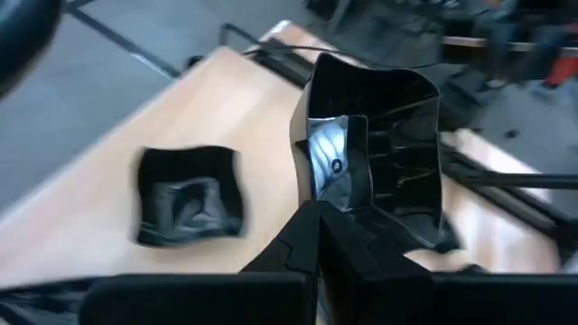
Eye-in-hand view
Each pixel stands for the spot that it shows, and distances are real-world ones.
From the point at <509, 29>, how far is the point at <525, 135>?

That's roughly 90.6 inches.

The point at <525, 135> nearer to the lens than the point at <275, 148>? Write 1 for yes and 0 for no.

0

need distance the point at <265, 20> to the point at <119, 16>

I'd say 35.0 inches.

